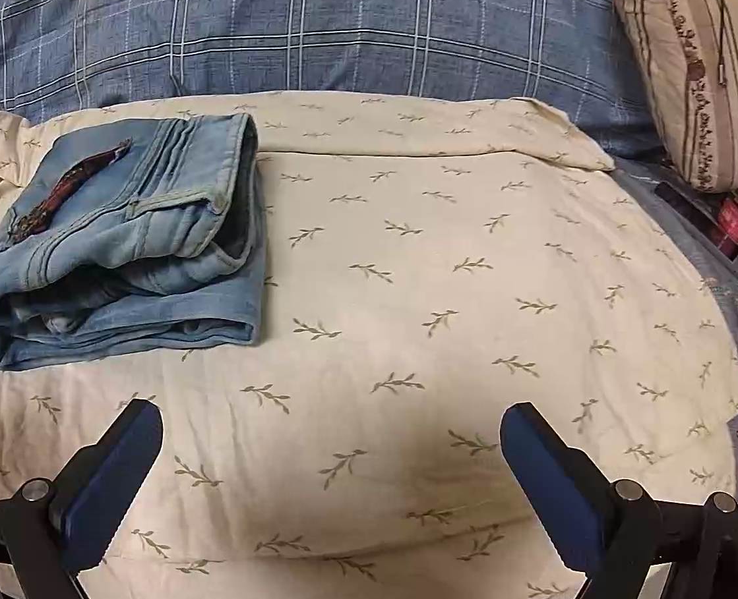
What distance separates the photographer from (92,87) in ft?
1.275

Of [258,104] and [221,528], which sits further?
[258,104]

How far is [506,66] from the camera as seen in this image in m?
0.436

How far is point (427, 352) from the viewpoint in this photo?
0.231 metres

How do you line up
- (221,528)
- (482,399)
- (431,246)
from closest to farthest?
1. (221,528)
2. (482,399)
3. (431,246)

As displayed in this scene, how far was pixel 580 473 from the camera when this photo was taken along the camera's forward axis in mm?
77

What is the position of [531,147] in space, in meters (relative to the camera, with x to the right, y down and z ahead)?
(0.175, -0.156, 0.381)

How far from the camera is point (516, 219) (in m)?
0.308

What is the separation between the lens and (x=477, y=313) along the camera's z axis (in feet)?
0.817

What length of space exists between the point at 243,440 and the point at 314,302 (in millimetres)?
94

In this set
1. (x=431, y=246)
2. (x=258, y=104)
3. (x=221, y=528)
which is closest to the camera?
(x=221, y=528)

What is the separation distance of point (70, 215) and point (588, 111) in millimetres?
595

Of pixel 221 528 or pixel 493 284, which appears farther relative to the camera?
pixel 493 284

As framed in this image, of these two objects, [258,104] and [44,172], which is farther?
[258,104]

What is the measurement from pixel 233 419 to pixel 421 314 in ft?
0.412

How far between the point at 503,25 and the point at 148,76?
458 mm

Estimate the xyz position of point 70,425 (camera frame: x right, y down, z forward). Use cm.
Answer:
(-17.1, 7.7, 18.1)

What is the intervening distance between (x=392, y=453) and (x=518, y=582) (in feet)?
0.340

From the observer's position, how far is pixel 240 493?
176mm

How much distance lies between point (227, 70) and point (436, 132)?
266 mm

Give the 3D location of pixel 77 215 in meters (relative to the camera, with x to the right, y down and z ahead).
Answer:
(-0.170, -0.048, 0.190)

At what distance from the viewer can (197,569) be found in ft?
0.496

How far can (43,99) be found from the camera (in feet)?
1.232
